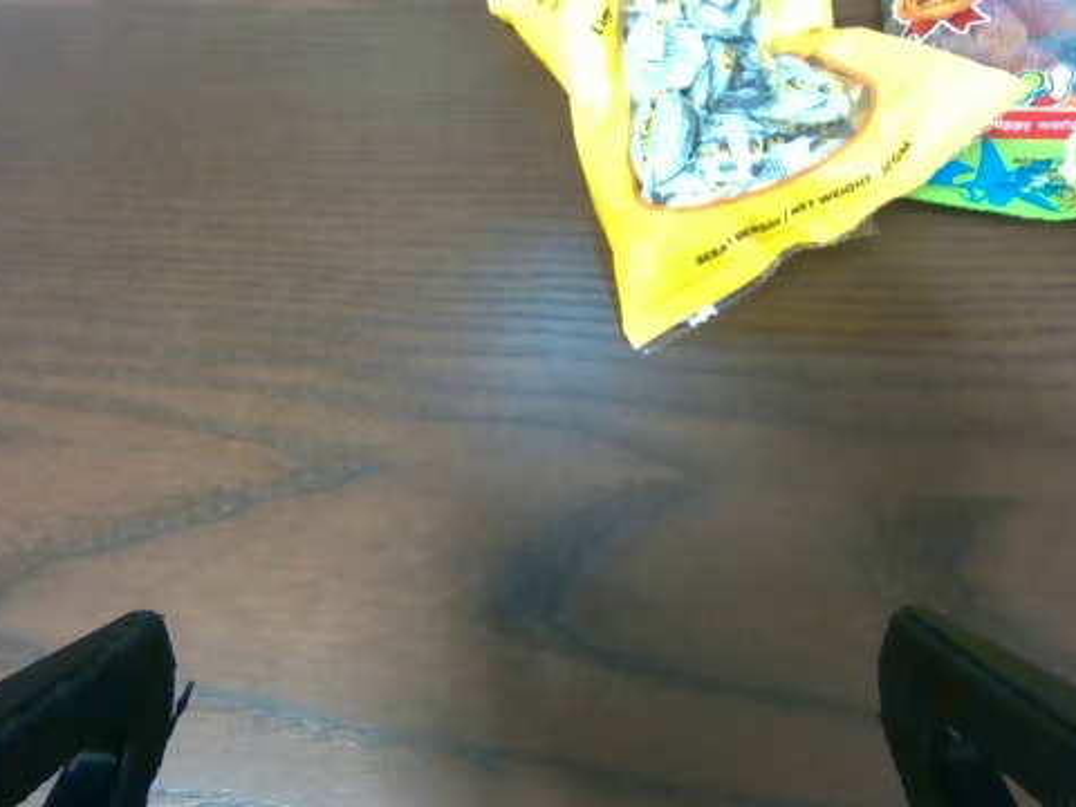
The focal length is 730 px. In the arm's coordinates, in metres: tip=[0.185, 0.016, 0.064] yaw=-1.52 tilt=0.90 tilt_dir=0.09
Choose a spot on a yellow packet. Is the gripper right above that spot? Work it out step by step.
Yellow packet: at (758, 133)
Going straight down, the gripper lands at: (531, 711)
Error right in the picture ~ 0.059 m
Error up in the picture ~ 0.134 m
Picture right, in the arm's axes = (cos(yaw), sin(yaw)) = (cos(-1.52), sin(-1.52)) = (0.051, -0.999)
Picture up, in the arm's axes = (-sin(yaw), cos(yaw)) = (0.999, 0.051)
Move = error right * picture right + error up * picture up = 0.059 * (0.051, -0.999) + 0.134 * (0.999, 0.051) = (0.137, -0.052) m
Goal = tip + move = (0.185, 0.016) + (0.137, -0.052) = (0.322, -0.036) m
Length of the move = sqrt(0.137**2 + (-0.052)**2) = 0.147 m
Lined up (within 0.02 m)? 0.147 >= 0.02, so no
